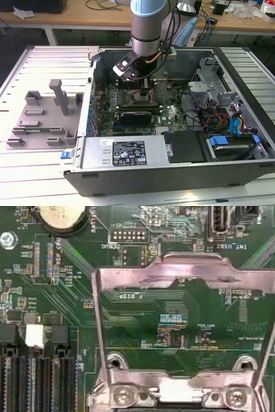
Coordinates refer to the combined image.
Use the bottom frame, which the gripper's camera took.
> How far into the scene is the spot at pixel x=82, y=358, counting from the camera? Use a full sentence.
The camera's distance to the spot at pixel x=82, y=358 comes out to 18.1 centimetres.
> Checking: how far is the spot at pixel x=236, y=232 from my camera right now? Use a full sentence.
The spot at pixel x=236, y=232 sits 18.0 centimetres from the camera.
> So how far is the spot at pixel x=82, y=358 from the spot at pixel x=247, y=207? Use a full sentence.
The distance of the spot at pixel x=82, y=358 from the spot at pixel x=247, y=207 is about 9.4 centimetres.
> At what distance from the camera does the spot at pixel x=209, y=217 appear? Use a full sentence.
The camera sees the spot at pixel x=209, y=217 at a depth of 17.1 centimetres.
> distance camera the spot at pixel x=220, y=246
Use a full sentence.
The spot at pixel x=220, y=246 has a depth from the camera of 18.0 centimetres.
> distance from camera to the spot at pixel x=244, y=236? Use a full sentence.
The camera's distance to the spot at pixel x=244, y=236 comes out to 18.0 centimetres.
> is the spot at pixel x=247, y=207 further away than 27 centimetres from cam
nope
